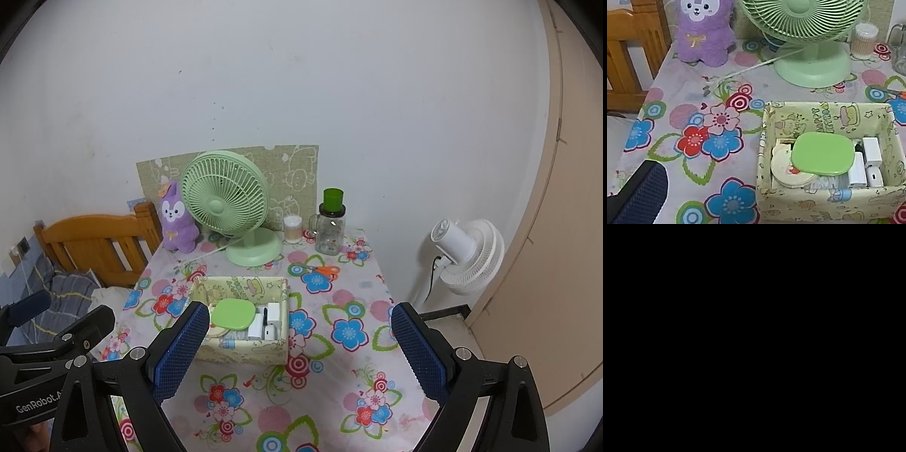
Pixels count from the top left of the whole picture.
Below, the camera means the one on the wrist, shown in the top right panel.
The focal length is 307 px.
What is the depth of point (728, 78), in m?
0.647
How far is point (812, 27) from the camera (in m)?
0.502
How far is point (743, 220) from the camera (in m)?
0.410
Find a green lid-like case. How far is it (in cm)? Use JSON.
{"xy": [822, 153], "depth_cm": 44.0}
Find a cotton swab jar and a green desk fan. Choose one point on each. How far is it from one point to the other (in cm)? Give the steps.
Cotton swab jar: pixel (864, 41), depth ≈ 68.1 cm
Green desk fan: pixel (803, 6), depth ≈ 46.8 cm
Offset across the image ≈ 14.9 cm
Depth offset = 68.1 - 46.8 = 21.3 cm
Distance = sqrt(offset across the image^2 + depth offset^2) = sqrt(14.9^2 + 21.3^2) = 26.0 cm
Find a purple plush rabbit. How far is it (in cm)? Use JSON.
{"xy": [705, 16], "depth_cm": 61.7}
